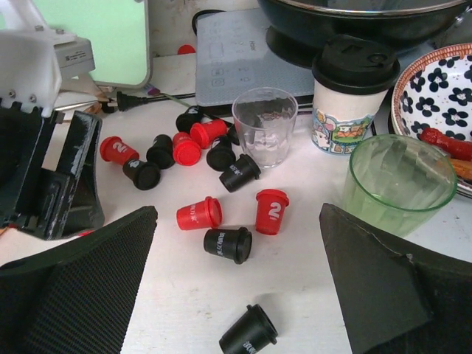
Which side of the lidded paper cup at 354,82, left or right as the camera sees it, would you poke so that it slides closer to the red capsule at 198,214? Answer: right
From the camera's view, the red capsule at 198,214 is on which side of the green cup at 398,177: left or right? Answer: left
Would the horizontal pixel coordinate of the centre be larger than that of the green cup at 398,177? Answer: no
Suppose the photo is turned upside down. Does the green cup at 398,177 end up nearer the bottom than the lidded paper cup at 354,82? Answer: no
